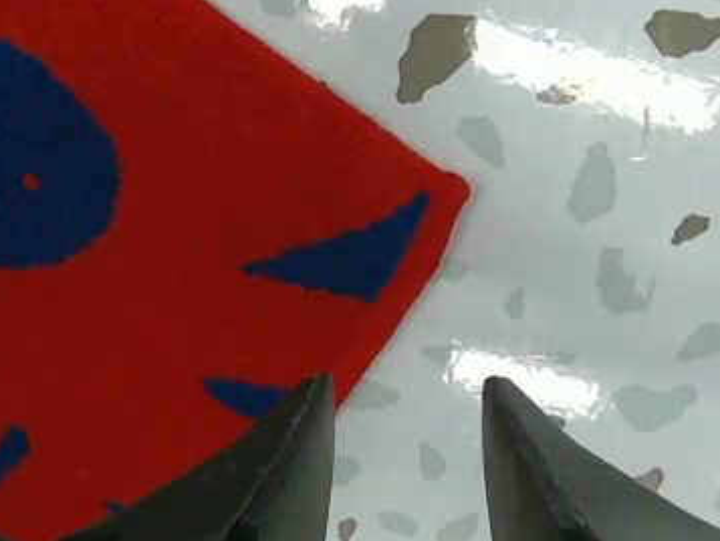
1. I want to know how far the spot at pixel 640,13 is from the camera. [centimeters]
Approx. 18.3 cm.
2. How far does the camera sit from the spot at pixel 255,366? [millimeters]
Approx. 209 mm.
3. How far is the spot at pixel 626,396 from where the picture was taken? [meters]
Approx. 0.209 m.
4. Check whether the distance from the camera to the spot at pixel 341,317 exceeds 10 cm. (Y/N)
Y.
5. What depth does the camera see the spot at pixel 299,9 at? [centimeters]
Approx. 18.7 cm.
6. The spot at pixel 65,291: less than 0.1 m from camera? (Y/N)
N.
